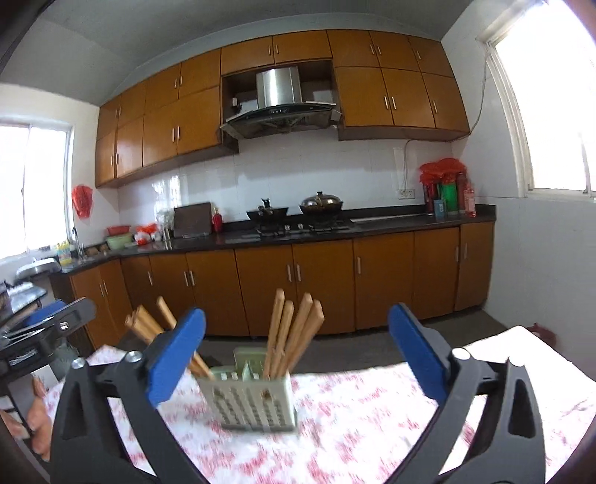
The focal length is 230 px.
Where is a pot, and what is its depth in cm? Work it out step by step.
Location: (319, 204)
Edge pixels: (301, 203), (342, 201)
Size in the image = √((342 - 301)² + (203 - 201)²) = 41 px
Actual size ≈ 29.3 cm
Distance = focal length · actual size / size in the image = 230 · 29.3 / 41 = 164.4 cm
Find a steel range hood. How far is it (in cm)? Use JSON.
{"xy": [282, 111], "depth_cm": 142.0}
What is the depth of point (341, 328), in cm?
151.1
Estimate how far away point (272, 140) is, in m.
1.89
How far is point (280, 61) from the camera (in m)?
1.40
